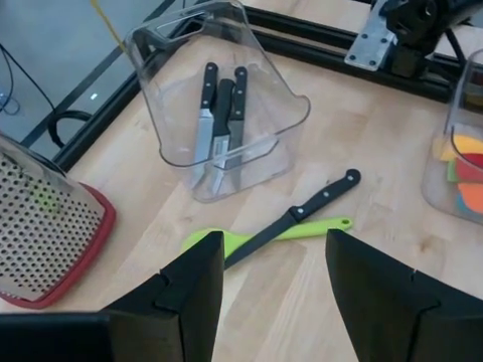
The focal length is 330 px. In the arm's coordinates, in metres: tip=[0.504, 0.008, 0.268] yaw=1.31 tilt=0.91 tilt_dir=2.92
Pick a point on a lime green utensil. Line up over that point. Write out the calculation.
Lime green utensil: at (233, 242)
Spot straight below the gripper: (265, 339)
Error right in the picture ~ -0.033 m
Error up in the picture ~ 0.101 m
Picture right, in the arm's axes = (cos(yaw), sin(yaw)) = (cos(1.31), sin(1.31)) = (0.258, 0.966)
Picture up, in the arm's axes = (-sin(yaw), cos(yaw)) = (-0.966, 0.258)
Move = error right * picture right + error up * picture up = -0.033 * (0.258, 0.966) + 0.101 * (-0.966, 0.258) = (-0.106, -0.006) m
Target = tip + move = (0.504, 0.008) + (-0.106, -0.006) = (0.398, 0.002) m
Distance to move = sqrt((-0.106)**2 + (-0.006)**2) = 0.106 m
Lined up before moving (within 0.02 m)? 0.106 >= 0.02, so no
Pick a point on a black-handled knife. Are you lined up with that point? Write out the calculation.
Black-handled knife: at (305, 213)
Spot straight below the gripper: (265, 339)
Error right in the picture ~ 0.052 m
Error up in the picture ~ 0.132 m
Picture right, in the arm's axes = (cos(yaw), sin(yaw)) = (cos(1.31), sin(1.31)) = (0.258, 0.966)
Picture up, in the arm's axes = (-sin(yaw), cos(yaw)) = (-0.966, 0.258)
Move = error right * picture right + error up * picture up = 0.052 * (0.258, 0.966) + 0.132 * (-0.966, 0.258) = (-0.114, 0.084) m
Target = tip + move = (0.504, 0.008) + (-0.114, 0.084) = (0.390, 0.092) m
Distance to move = sqrt((-0.114)**2 + 0.084**2) = 0.142 m
Lined up (within 0.02 m)? 0.142 >= 0.02, so no
